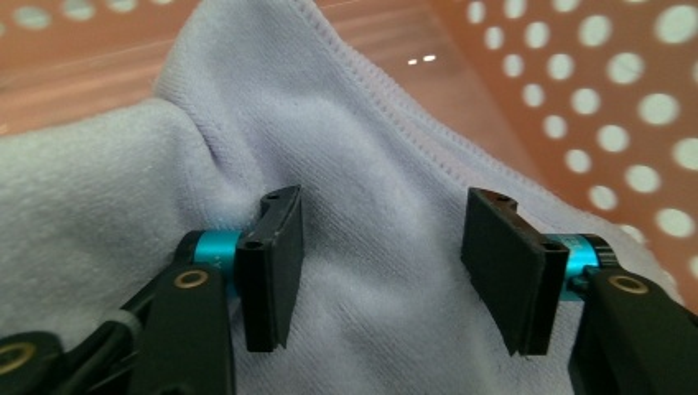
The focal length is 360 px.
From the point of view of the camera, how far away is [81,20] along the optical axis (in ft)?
0.46

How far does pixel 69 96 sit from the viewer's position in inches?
5.70

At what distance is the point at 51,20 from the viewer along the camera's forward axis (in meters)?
0.14

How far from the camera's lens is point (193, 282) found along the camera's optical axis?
67 mm

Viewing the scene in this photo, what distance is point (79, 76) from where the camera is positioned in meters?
0.15

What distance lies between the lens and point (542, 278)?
71mm

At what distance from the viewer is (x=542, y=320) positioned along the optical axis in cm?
7.4

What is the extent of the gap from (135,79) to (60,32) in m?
0.03

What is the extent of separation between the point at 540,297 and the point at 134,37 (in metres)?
0.18

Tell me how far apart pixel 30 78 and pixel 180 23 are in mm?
63

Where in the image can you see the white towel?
(371, 216)

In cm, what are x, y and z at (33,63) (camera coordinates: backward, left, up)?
(-14.5, 12.9, 5.5)

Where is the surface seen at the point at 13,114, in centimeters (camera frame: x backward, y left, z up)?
(-13.8, 13.0, 3.2)

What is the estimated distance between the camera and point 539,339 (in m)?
0.07
